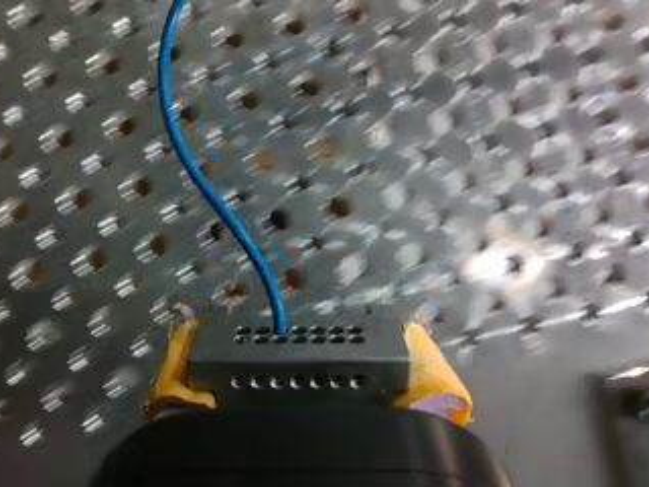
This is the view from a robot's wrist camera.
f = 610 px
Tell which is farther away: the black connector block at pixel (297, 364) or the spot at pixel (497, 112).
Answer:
The spot at pixel (497, 112)
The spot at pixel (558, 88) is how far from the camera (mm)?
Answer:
Approx. 201 millimeters
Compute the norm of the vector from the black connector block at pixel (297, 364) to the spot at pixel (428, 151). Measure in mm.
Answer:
Approx. 109 millimeters
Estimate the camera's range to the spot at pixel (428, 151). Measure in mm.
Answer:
Approx. 197 millimeters
